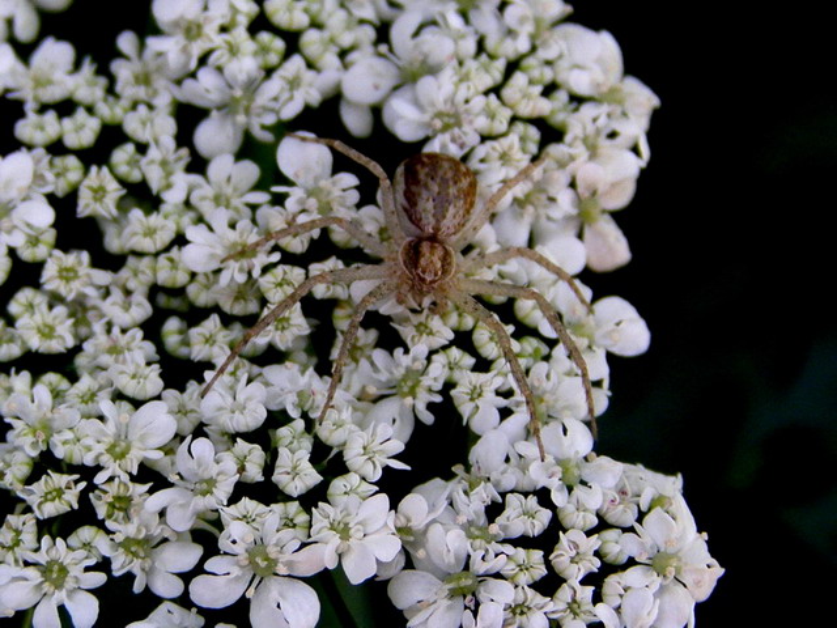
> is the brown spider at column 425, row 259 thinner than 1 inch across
Yes.
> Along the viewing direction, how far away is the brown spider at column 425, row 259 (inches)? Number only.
2.5
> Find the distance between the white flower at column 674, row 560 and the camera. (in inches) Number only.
2.3
